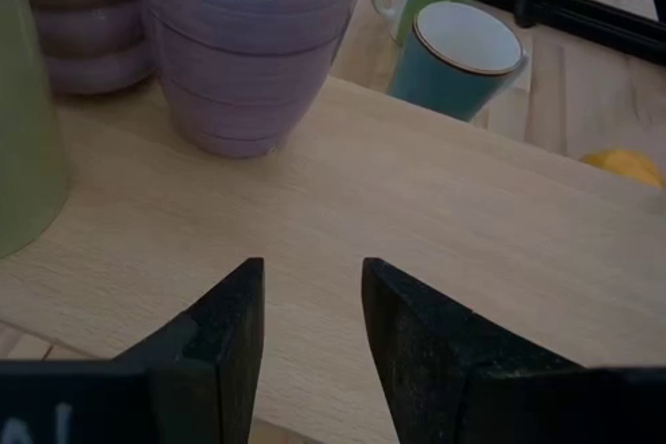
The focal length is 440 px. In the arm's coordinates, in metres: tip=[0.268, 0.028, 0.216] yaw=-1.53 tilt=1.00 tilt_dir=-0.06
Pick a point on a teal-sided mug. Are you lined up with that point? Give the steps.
Teal-sided mug: pixel (455, 58)
Going straight down, the gripper lands at: (273, 376)
Error right in the image: about 0.149 m
Error up in the image: about 0.262 m
Image right, in the arm's axes = (cos(yaw), sin(yaw)) = (cos(-1.53), sin(-1.53)) = (0.041, -0.999)
Image up, in the arm's axes = (-sin(yaw), cos(yaw)) = (0.999, 0.041)
Move = error right * image right + error up * image up = 0.149 * (0.041, -0.999) + 0.262 * (0.999, 0.041) = (0.268, -0.138) m
Target = tip + move = (0.268, 0.028) + (0.268, -0.138) = (0.536, -0.110) m
Distance to move = sqrt(0.268^2 + (-0.138)^2) = 0.301 m
Lined up (within 0.02 m)? 0.301 >= 0.02, so no
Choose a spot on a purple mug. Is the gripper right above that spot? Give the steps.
Purple mug: pixel (244, 47)
Going straight down, the gripper lands at: (273, 376)
Error right in the image: about -0.025 m
Error up in the image: about 0.086 m
Image right, in the arm's axes = (cos(yaw), sin(yaw)) = (cos(-1.53), sin(-1.53)) = (0.041, -0.999)
Image up, in the arm's axes = (-sin(yaw), cos(yaw)) = (0.999, 0.041)
Move = error right * image right + error up * image up = -0.025 * (0.041, -0.999) + 0.086 * (0.999, 0.041) = (0.085, 0.029) m
Target = tip + move = (0.268, 0.028) + (0.085, 0.029) = (0.353, 0.057) m
Distance to move = sqrt(0.085^2 + 0.029^2) = 0.090 m
Lined up (within 0.02 m)? 0.090 >= 0.02, so no
